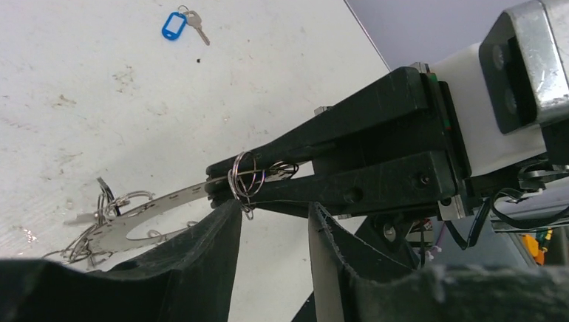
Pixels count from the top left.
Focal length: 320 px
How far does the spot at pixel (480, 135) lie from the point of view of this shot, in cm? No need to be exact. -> The spot at pixel (480, 135) sits about 14 cm away.
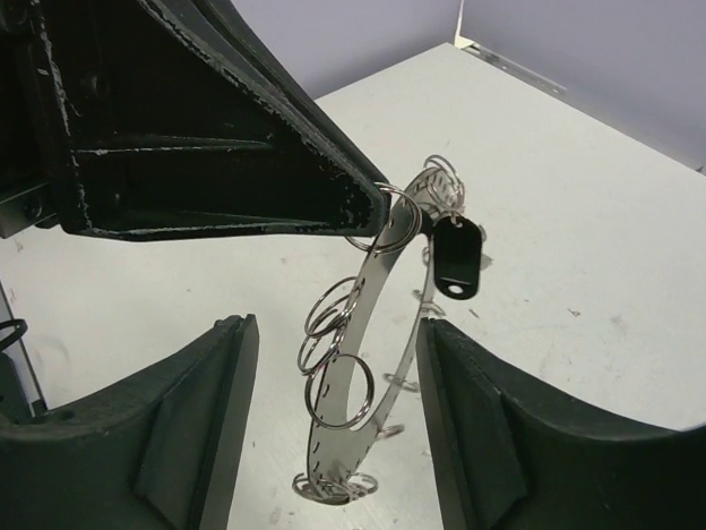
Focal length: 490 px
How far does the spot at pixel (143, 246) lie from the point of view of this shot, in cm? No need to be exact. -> The spot at pixel (143, 246) sits about 52 cm away.
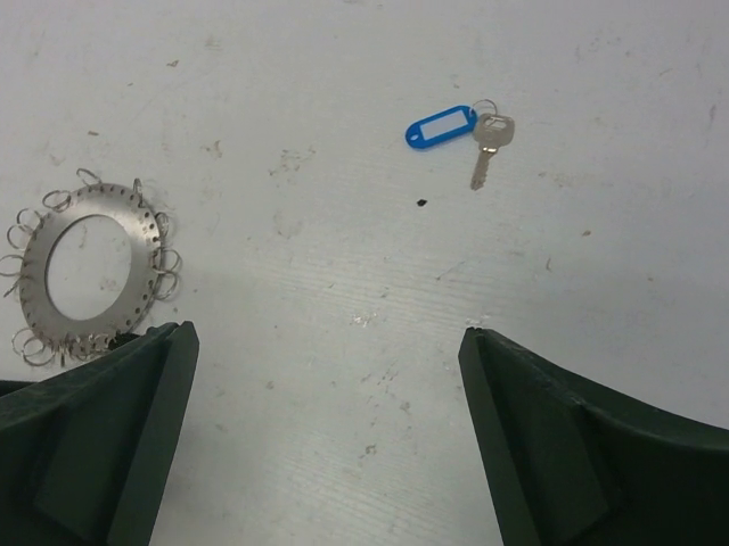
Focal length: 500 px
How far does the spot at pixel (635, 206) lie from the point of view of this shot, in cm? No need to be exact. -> The spot at pixel (635, 206) sits about 30 cm away.
